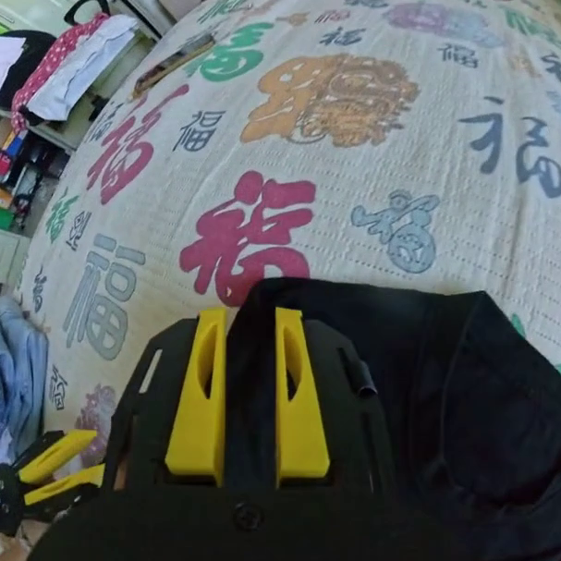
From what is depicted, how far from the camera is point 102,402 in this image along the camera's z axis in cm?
25.7

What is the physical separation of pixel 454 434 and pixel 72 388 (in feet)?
1.507

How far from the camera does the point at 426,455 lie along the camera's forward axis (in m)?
0.138

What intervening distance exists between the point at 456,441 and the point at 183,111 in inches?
19.81

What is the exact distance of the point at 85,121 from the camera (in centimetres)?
156.4

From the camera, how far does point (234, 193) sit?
0.266 meters

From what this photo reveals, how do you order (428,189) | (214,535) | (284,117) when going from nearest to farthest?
(214,535), (428,189), (284,117)

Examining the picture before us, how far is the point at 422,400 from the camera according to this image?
15.1 cm

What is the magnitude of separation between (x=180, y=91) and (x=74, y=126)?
211.1 centimetres

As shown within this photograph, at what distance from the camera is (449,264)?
0.183 metres

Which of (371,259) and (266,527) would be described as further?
(371,259)

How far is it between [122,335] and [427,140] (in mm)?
392

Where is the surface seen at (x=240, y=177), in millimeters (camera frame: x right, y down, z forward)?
(-41, -112, 270)

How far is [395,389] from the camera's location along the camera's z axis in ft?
0.529

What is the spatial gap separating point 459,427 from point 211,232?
27.5cm

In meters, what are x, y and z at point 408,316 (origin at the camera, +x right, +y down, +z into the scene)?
(0.092, 0.023, 0.173)

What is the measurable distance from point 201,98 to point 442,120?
0.328 metres

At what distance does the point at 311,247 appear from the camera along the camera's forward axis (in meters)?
0.225

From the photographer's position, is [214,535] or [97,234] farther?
[97,234]

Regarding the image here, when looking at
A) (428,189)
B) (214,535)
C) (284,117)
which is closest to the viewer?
(214,535)

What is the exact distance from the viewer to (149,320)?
0.860ft

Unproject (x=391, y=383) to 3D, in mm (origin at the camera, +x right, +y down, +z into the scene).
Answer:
(79, 69, 163)

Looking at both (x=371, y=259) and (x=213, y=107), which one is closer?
(x=371, y=259)
